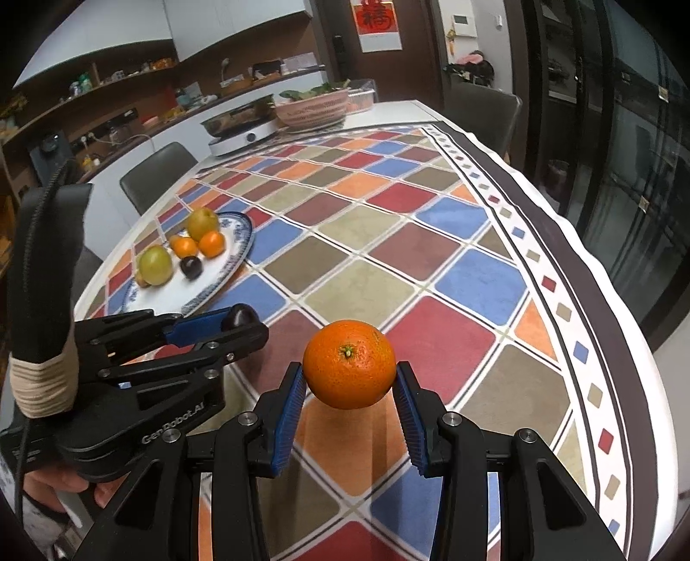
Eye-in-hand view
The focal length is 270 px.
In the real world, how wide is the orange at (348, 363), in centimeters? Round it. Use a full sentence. The estimated width of the orange at (348, 363) is 4 cm.
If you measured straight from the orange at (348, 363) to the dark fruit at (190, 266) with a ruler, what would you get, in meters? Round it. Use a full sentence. Measured in 3D, the distance from the orange at (348, 363) to the dark fruit at (190, 266) is 0.25 m.
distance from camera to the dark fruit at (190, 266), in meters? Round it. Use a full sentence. From the viewpoint of this photo, the dark fruit at (190, 266) is 0.26 m away.
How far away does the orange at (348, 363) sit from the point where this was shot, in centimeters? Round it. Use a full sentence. Measured from the camera, the orange at (348, 363) is 10 cm away.
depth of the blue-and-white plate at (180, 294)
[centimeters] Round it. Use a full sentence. The blue-and-white plate at (180, 294) appears at a camera distance of 26 cm.
